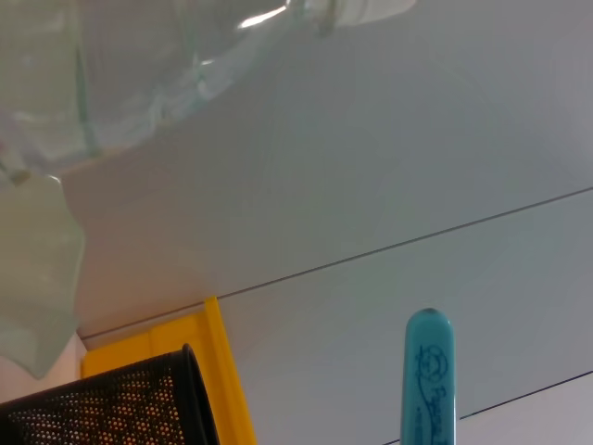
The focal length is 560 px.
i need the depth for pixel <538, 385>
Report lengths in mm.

It's roughly 811 mm from the lens.

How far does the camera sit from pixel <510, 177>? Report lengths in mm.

Its depth is about 525 mm.

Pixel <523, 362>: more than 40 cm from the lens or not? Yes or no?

Yes

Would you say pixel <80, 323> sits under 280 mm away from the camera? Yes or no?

No

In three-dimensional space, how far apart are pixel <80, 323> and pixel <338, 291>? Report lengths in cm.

My estimate is 24.2 cm.

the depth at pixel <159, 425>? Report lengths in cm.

It's roughly 23.4 cm from the lens.

